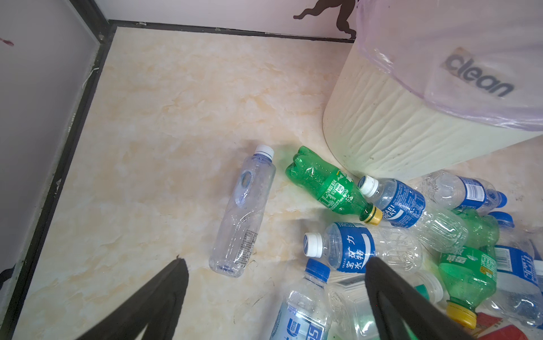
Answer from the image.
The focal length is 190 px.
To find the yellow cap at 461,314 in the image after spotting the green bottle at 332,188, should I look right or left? Right.
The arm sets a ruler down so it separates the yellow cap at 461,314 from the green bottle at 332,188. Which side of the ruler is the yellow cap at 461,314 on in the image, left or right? Right.
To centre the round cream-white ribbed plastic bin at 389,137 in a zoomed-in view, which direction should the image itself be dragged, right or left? Left.
